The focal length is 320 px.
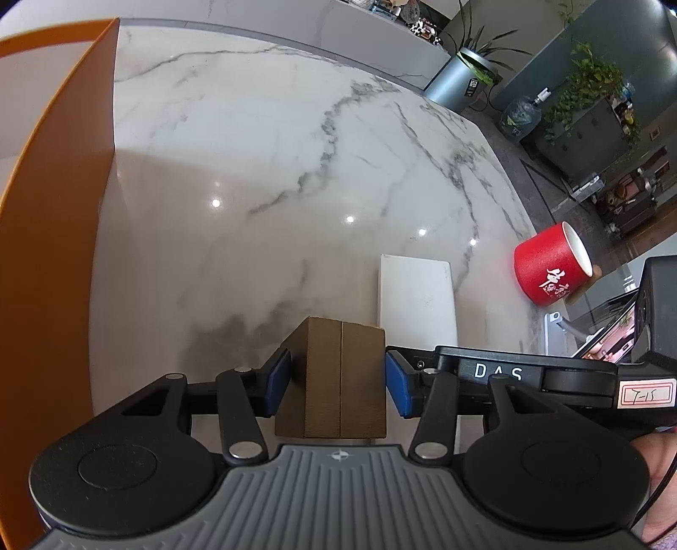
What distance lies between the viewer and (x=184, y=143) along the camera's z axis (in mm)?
225

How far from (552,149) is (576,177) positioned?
31.25 inches

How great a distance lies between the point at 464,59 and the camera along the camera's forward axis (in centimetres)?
125.8

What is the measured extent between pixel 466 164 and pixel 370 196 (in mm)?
244

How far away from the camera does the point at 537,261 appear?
1.091ft

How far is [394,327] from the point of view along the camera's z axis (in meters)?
0.20

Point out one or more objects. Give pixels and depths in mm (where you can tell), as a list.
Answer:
- brown wooden block [334, 381]: 130 mm
- red cup [550, 267]: 318 mm
- orange box wall [64, 212]

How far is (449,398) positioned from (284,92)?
0.36 m

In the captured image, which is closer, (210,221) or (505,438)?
(505,438)

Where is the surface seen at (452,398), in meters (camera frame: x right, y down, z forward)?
(0.032, 0.033, 0.082)

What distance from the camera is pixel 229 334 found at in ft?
0.60

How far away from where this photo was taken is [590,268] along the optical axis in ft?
1.02

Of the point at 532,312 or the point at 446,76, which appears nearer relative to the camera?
the point at 532,312

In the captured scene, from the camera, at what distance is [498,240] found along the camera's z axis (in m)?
0.38

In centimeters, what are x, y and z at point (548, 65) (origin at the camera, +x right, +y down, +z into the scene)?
(156.9, -163.1, 154.6)

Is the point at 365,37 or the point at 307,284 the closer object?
the point at 307,284

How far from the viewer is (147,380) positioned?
0.486 ft

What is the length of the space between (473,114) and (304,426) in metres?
2.38
